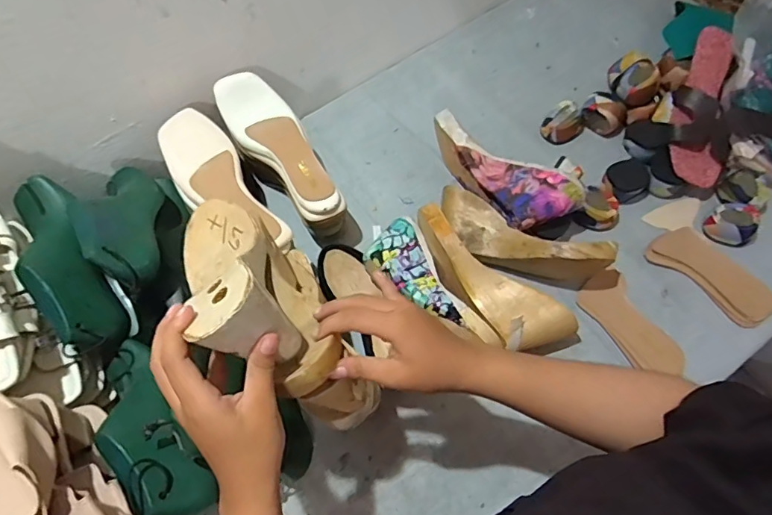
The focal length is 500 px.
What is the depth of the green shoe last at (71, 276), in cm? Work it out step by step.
Endpoints: (31, 176), (111, 351)
Physical span ≈ 22.8 cm
Span in pixels = √((111 − 31)² + (351 − 176)²) = 192 px
Depth = focal length × physical span ÷ span in pixels = 500 × 22.8 ÷ 192 = 59.4 cm
